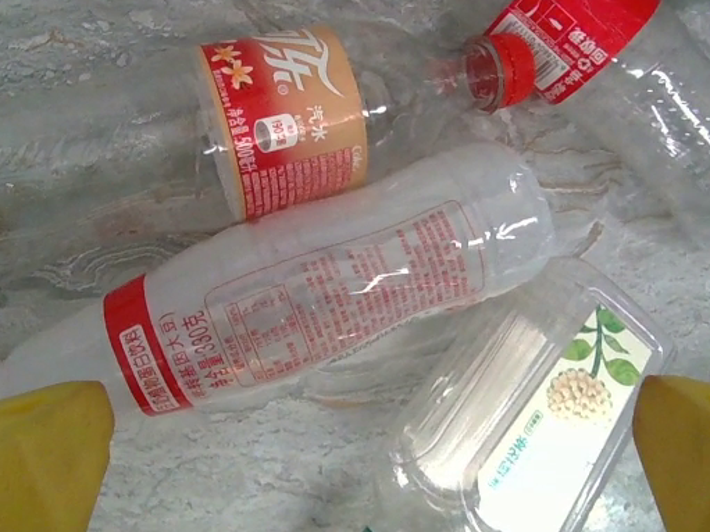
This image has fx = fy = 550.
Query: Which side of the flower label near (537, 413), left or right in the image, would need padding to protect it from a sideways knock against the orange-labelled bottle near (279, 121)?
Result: left
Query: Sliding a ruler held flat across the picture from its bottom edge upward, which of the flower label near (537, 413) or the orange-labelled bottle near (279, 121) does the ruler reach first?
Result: the flower label
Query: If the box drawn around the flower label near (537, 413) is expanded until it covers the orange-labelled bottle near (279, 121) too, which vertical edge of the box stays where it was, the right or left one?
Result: right
